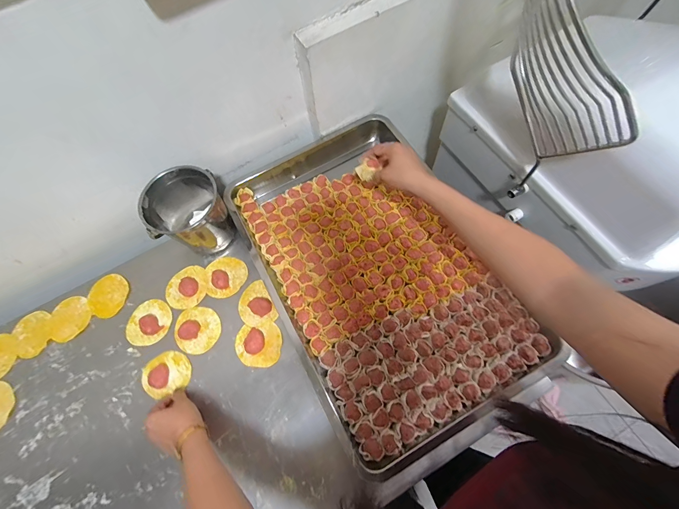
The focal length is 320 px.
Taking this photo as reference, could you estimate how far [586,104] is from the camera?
0.402 m

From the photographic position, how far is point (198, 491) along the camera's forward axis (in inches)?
13.79

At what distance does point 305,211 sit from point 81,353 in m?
0.480

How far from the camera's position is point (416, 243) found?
585 mm

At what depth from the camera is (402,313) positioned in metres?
0.538

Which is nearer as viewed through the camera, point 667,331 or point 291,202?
point 667,331

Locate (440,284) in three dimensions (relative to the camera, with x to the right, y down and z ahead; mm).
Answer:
(177, 52, 554)

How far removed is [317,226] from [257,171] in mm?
191

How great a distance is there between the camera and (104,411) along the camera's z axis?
52.8 cm

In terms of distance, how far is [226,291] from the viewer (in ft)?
1.966

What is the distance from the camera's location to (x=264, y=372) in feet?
1.787

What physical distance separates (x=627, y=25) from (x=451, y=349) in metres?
0.659

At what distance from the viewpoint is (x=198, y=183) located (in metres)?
0.564

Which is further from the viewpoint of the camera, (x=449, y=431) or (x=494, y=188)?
(x=494, y=188)

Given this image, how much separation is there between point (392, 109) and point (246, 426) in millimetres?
683

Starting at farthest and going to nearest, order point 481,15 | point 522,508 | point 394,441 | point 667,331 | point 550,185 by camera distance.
point 481,15, point 550,185, point 394,441, point 667,331, point 522,508

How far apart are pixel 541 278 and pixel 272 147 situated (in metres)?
0.534

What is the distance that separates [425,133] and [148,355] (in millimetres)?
761

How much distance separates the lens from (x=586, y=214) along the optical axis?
52.3 centimetres

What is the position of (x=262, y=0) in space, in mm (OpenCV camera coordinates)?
(-115, -383, 474)

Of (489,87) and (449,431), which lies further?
(489,87)

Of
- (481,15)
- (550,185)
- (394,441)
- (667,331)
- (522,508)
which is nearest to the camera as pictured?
(522,508)

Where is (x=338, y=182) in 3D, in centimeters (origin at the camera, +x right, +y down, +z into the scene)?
(-0.3, -14.7, 64.0)
